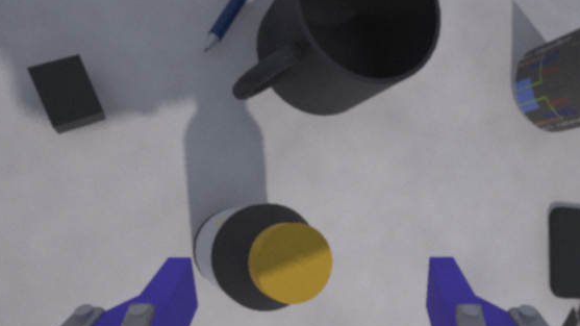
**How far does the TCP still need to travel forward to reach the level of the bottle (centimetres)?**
1.5 cm

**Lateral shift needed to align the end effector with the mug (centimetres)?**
right: 1.7 cm

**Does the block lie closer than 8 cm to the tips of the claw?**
no

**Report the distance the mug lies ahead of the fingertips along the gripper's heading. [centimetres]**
22.0 cm

